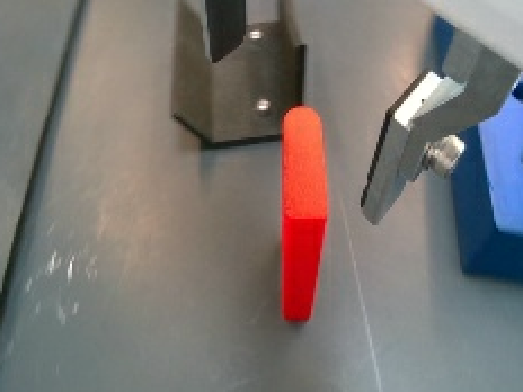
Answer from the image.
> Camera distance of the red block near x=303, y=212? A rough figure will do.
It's about 16 cm away.
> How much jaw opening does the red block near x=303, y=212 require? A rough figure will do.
Probably around 2 cm.
